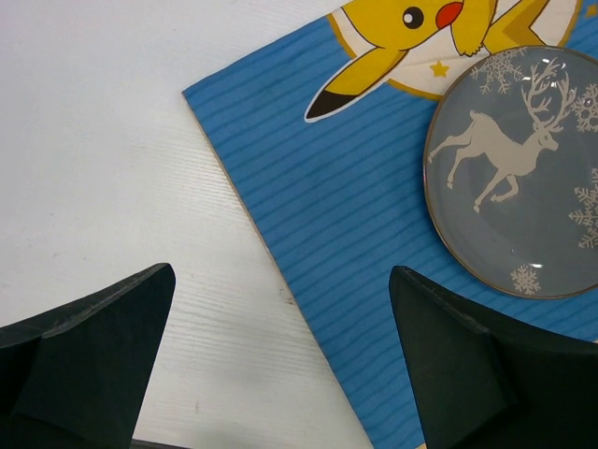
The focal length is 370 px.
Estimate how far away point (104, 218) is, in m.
0.298
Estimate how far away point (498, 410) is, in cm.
7.1
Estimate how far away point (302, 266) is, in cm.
30.2
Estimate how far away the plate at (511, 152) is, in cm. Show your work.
True span ≈ 20.4 cm
Opposite edges: (511, 50), (511, 294)
Span in the image = 294 − 50 = 244 px
Distance from the camera = focal length × true span / span in the image = 370 × 20.4 / 244 = 30.9 cm
